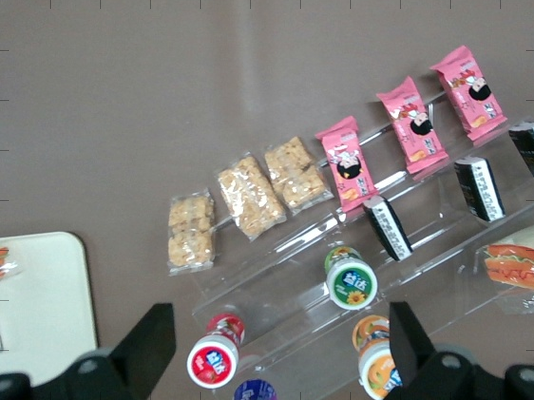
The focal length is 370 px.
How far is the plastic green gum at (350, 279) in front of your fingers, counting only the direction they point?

~0.242 m

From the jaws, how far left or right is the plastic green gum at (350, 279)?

0.055 m right

